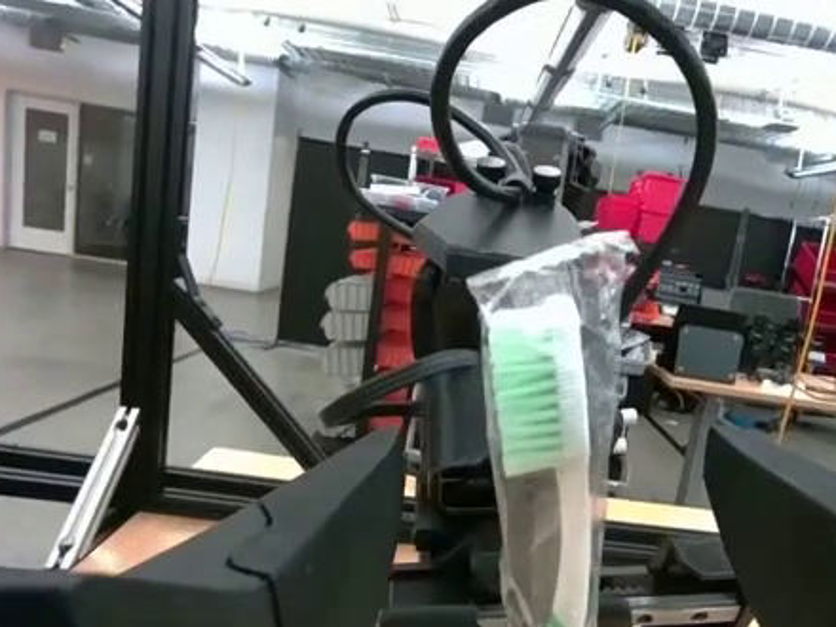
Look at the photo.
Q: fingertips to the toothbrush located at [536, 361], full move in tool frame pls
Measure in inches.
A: left 0.1, up 0.6 and forward 0.1
